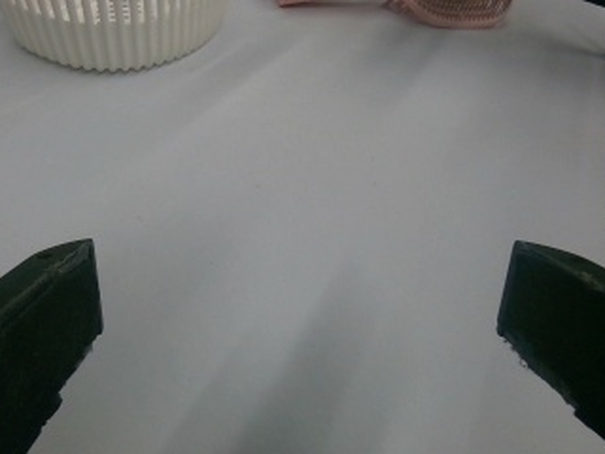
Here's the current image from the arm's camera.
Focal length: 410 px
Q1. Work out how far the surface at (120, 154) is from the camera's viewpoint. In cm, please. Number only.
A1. 20.4

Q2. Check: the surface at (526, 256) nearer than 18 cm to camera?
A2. Yes

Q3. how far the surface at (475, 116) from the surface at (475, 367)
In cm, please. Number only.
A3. 18.5

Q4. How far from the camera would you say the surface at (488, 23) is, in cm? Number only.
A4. 39.1

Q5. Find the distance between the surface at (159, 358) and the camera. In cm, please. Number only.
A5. 14.6

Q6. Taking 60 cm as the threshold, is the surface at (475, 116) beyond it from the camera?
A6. No

